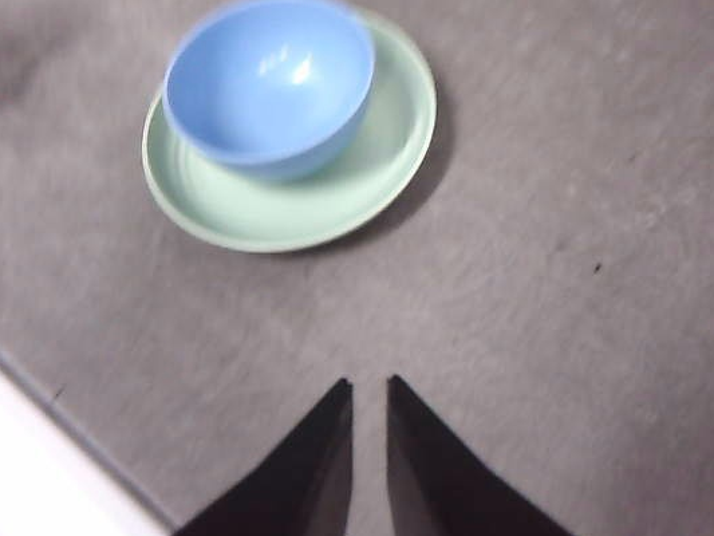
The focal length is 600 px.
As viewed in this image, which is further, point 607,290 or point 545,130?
point 545,130

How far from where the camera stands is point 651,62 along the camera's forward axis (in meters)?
0.415

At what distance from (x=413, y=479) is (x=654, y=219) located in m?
0.331

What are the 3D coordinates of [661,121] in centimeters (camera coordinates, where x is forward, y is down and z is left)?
(39.3, -9.7, -20.0)

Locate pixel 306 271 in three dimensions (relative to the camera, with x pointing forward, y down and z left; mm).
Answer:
(381, 2, 32)

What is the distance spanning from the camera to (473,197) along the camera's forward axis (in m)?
0.387

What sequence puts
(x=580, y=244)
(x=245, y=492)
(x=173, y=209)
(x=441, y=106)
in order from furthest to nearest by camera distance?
(x=441, y=106) → (x=173, y=209) → (x=580, y=244) → (x=245, y=492)

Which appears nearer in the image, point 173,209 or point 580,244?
point 580,244

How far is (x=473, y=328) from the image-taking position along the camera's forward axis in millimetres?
349

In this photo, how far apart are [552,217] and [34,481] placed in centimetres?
33.9

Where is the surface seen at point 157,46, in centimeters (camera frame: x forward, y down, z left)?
(48.6, -17.8, 16.0)

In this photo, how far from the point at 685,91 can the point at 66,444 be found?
447 mm

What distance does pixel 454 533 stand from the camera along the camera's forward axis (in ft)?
0.233

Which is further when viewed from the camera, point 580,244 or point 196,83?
point 196,83

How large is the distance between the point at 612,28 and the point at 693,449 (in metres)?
0.293

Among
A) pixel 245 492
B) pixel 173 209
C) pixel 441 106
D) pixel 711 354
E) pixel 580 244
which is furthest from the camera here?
pixel 441 106

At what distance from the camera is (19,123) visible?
46.9cm

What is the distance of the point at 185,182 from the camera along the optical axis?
422mm

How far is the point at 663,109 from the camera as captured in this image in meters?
0.397

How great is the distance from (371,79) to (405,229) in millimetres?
95

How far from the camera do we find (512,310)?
0.351 meters

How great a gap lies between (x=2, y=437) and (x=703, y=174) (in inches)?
17.76

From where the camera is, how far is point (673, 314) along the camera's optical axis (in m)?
0.339
